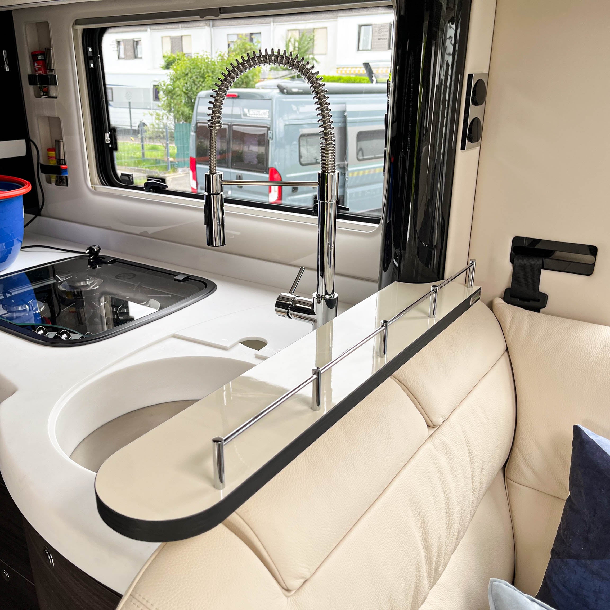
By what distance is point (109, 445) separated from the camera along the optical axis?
47.9 inches

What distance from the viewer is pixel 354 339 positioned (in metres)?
1.04

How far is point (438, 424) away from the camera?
3.37ft

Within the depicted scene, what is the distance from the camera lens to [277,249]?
1.70 metres

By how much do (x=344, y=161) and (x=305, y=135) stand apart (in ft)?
0.80

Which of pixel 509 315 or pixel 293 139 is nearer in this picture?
pixel 509 315

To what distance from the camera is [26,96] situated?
214cm

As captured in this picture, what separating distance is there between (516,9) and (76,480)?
4.39 ft

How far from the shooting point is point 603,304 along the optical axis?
4.46 ft

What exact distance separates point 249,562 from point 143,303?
105 cm

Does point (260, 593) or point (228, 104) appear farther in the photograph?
point (228, 104)

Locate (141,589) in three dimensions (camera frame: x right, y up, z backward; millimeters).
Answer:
(-178, -309, -598)

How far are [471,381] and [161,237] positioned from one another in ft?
4.09

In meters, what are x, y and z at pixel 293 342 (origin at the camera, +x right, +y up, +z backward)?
(-0.02, -0.07, -1.07)

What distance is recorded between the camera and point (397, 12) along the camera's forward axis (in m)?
1.20

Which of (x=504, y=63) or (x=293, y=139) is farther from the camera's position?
(x=293, y=139)

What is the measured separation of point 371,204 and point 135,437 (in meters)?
0.92

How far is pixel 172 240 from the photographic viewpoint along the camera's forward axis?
194cm

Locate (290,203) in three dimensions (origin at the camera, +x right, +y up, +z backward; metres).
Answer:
(-0.05, 0.33, -1.78)

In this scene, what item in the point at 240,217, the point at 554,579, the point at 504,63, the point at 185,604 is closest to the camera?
the point at 185,604

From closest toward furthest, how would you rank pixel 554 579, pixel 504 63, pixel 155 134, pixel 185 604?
1. pixel 185 604
2. pixel 554 579
3. pixel 504 63
4. pixel 155 134

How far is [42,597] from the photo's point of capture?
94 cm

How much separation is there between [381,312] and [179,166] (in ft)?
3.90
